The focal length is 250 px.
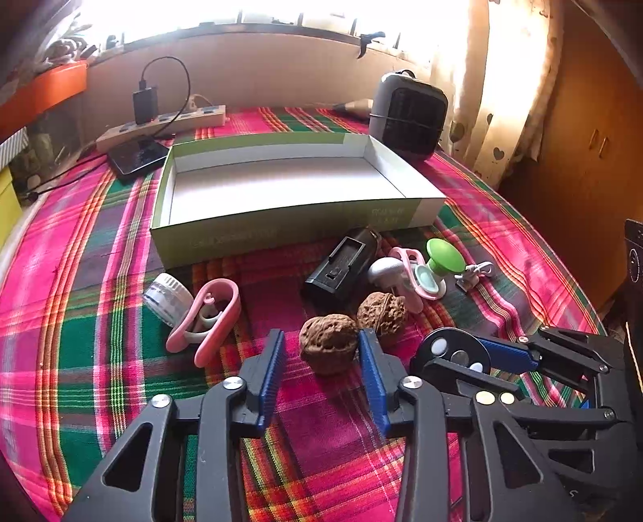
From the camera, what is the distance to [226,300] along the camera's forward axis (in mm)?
139

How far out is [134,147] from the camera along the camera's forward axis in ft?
0.824

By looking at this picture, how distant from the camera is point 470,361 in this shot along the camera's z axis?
113 mm

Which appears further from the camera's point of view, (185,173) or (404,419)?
(185,173)

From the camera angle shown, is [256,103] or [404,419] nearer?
[404,419]

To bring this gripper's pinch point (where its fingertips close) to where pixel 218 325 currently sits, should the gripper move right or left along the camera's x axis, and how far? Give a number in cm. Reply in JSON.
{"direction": "left", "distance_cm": 5.0}

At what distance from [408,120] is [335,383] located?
13.56 inches

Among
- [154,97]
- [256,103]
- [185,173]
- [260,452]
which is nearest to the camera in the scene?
[260,452]

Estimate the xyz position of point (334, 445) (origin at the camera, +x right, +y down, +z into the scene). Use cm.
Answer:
(0.6, 8.2, 9.7)

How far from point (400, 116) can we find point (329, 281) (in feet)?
0.950

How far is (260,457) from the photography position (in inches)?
3.44

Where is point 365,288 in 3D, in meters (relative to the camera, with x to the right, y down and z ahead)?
(0.027, 0.010, 0.153)

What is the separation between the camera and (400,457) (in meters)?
0.094

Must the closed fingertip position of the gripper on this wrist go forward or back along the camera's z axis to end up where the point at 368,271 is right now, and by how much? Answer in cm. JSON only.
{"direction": "forward", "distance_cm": 2.3}

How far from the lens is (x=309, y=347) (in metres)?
0.109

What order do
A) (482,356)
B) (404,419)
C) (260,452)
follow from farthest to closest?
(482,356) > (260,452) > (404,419)

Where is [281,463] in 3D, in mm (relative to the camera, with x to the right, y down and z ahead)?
(-18, 87, 87)

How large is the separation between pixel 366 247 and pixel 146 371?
5.98 inches

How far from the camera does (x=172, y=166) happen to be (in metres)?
0.198

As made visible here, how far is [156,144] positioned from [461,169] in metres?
0.529

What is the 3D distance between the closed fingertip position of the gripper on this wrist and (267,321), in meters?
0.032

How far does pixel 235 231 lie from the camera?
0.146m

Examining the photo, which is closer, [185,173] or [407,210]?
[407,210]

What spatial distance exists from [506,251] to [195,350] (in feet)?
1.040

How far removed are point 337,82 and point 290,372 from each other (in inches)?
25.64

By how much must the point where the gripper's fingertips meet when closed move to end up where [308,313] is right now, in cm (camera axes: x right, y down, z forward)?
(-0.8, -1.1, 1.3)

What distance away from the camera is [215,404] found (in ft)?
0.209
